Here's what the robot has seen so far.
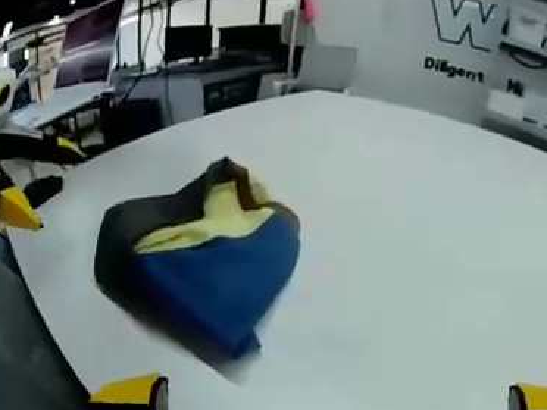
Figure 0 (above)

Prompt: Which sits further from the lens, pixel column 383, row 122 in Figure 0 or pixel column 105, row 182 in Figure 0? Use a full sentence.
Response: Of pixel column 105, row 182 in Figure 0 and pixel column 383, row 122 in Figure 0, the one farther from the camera is pixel column 383, row 122 in Figure 0.

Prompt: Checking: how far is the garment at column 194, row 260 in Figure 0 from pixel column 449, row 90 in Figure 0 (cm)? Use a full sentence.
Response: Going straight from the garment at column 194, row 260 in Figure 0 to pixel column 449, row 90 in Figure 0 covers 271.6 cm.

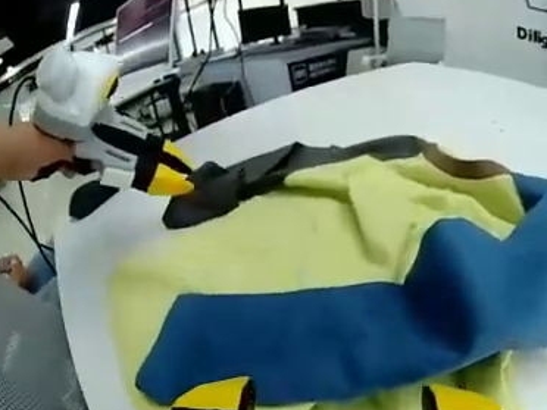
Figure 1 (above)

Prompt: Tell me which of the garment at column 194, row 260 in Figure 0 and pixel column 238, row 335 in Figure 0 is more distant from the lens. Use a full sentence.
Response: When the garment at column 194, row 260 in Figure 0 and pixel column 238, row 335 in Figure 0 are compared by camera distance, the farther is the garment at column 194, row 260 in Figure 0.

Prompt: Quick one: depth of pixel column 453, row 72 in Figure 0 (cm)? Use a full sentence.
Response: The z-distance from the camera to pixel column 453, row 72 in Figure 0 is 214.8 cm.

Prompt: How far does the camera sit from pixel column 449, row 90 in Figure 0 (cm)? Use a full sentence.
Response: The estimated depth of pixel column 449, row 90 in Figure 0 from the camera is 222.7 cm.

